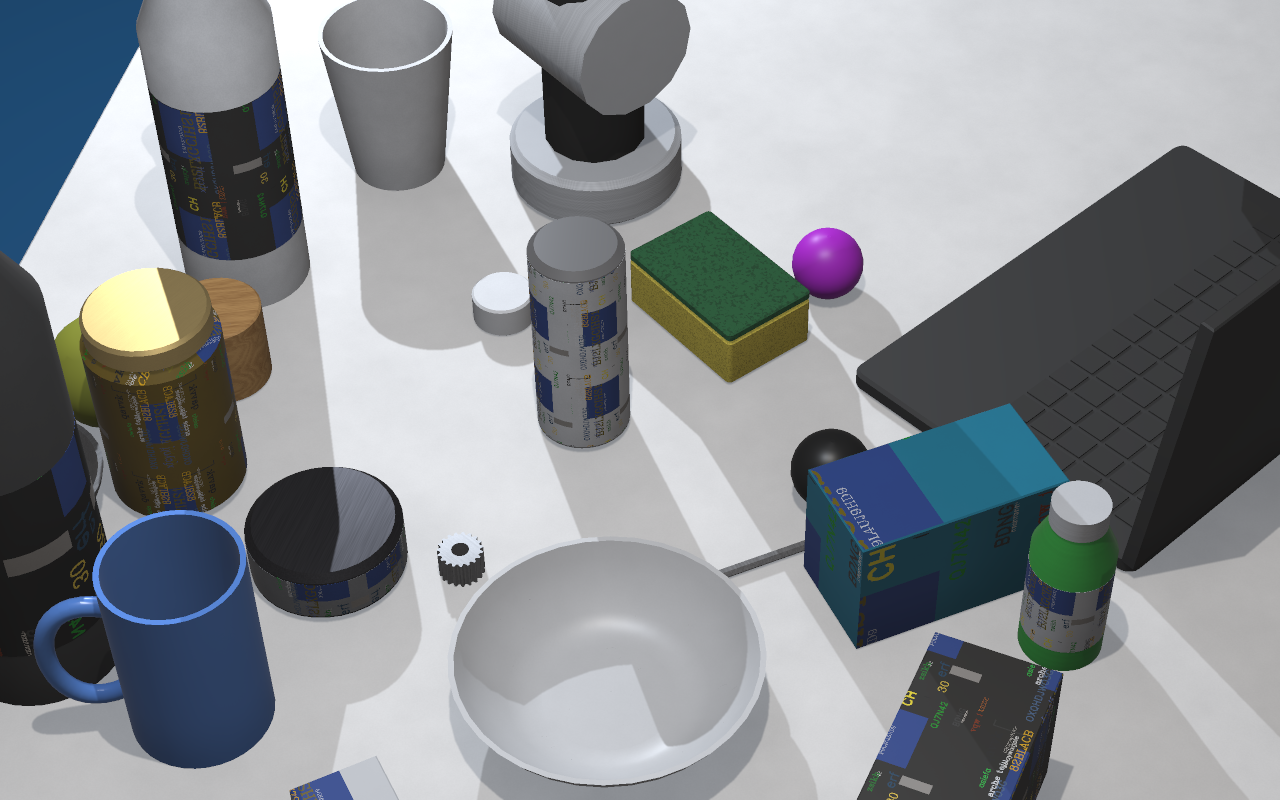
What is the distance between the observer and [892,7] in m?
1.659

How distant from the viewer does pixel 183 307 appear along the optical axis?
126.2 centimetres

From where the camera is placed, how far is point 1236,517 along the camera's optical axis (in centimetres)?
131.6

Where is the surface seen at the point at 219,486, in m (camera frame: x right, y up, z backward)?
(-0.231, -0.048, -1.320)

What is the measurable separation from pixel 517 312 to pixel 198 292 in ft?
0.720

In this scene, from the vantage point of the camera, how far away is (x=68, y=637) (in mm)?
1214

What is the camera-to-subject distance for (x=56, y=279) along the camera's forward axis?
1.474 meters

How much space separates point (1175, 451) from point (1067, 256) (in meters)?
0.271

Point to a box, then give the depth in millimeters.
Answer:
(927, 523), 1213 millimeters

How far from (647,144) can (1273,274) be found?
0.463 meters

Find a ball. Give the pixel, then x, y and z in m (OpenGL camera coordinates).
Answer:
(827,263), at (0.111, 0.081, -1.418)

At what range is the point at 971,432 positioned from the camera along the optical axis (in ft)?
4.128

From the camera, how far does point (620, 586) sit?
1.265 m

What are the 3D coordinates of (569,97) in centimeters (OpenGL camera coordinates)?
(-4.3, 18.4, -145.7)

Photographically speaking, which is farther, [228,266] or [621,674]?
[228,266]

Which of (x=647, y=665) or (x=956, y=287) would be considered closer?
(x=647, y=665)

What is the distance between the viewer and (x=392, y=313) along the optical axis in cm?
144.6

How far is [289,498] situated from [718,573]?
0.237 meters

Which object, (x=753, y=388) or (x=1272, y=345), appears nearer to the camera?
(x=1272, y=345)
